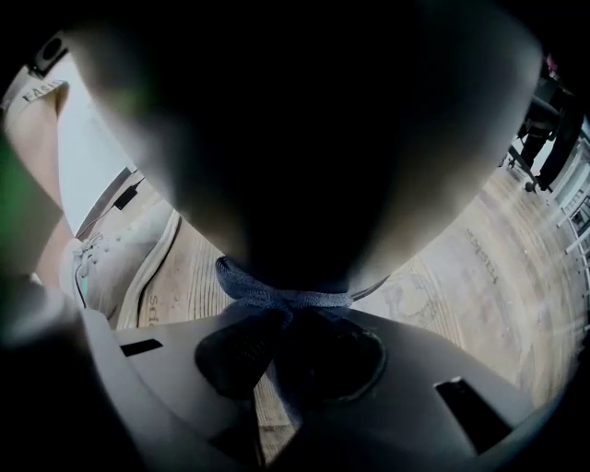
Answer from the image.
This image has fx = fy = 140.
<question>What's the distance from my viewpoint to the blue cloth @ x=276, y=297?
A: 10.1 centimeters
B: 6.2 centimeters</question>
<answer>A</answer>
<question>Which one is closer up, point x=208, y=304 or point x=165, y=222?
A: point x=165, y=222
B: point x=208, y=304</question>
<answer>B</answer>
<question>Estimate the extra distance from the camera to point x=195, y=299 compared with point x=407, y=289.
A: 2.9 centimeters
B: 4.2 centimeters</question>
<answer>A</answer>
